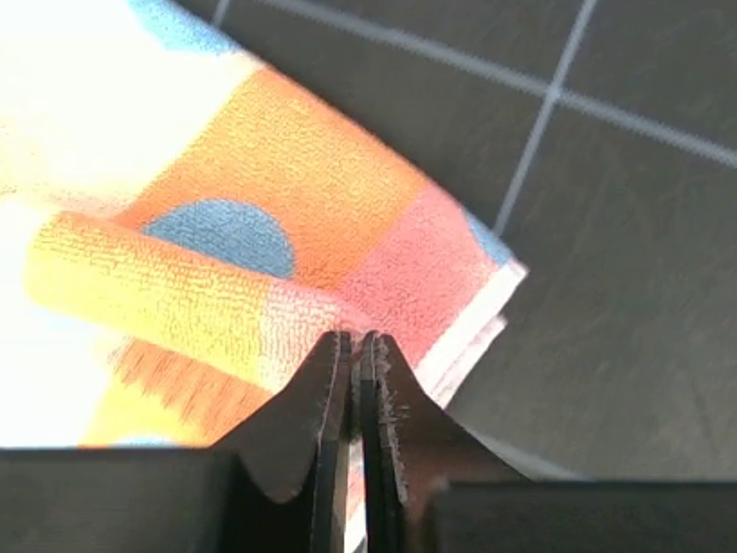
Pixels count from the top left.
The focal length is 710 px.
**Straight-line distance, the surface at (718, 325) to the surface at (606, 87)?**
roughly 79 millimeters

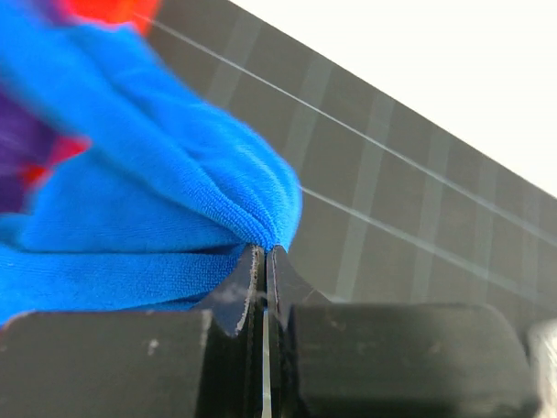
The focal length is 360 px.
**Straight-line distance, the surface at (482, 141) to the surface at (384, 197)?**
roughly 229 millimeters

